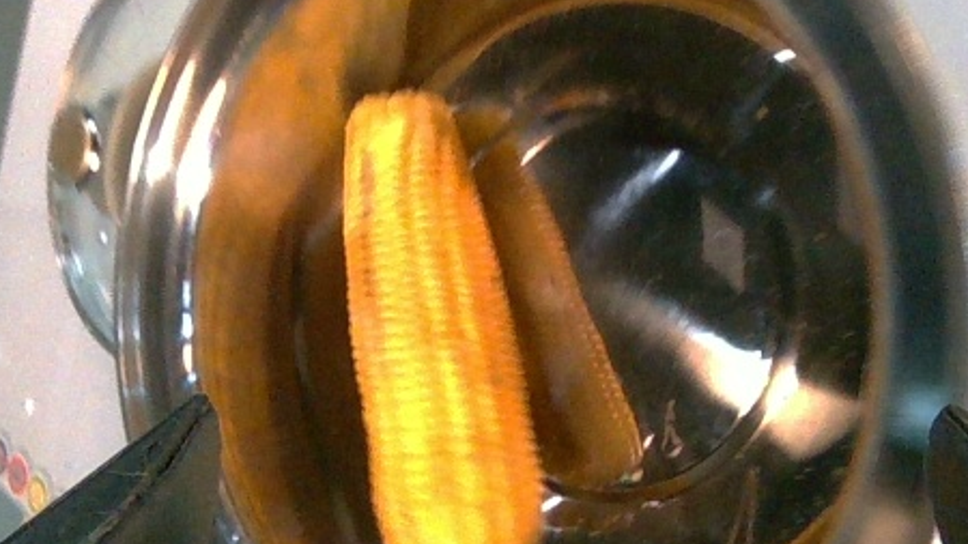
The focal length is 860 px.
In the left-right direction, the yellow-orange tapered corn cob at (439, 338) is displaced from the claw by 0.026 metres to the left.
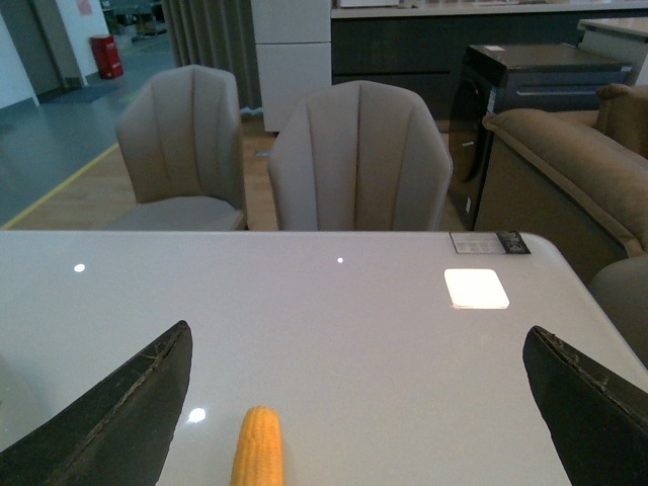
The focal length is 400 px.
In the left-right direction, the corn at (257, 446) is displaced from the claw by 0.070 metres to the left.
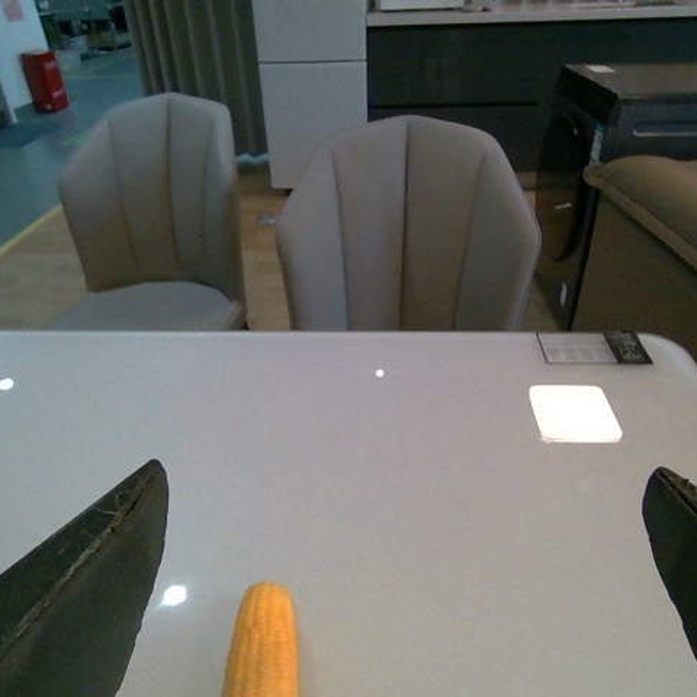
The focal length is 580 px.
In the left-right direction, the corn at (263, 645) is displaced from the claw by 0.069 metres to the left.
